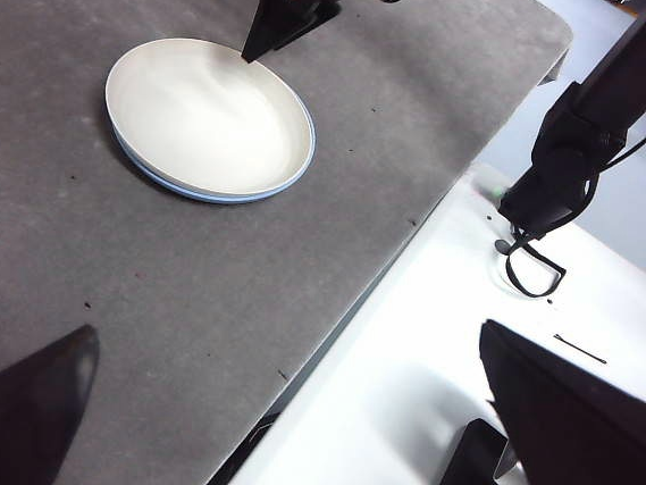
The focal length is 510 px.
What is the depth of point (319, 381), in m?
0.41
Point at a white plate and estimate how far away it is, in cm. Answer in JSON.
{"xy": [208, 122], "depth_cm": 52.7}
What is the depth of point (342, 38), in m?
0.69
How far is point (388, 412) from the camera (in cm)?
41.0
